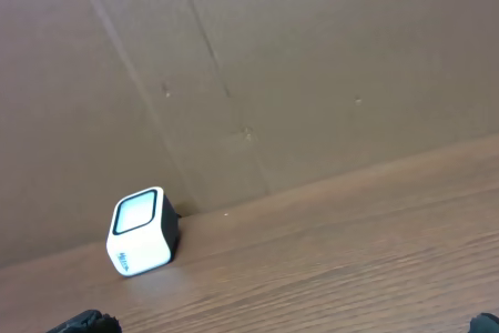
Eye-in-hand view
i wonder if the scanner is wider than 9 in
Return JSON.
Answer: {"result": false}
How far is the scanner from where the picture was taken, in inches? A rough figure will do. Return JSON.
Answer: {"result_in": 21}
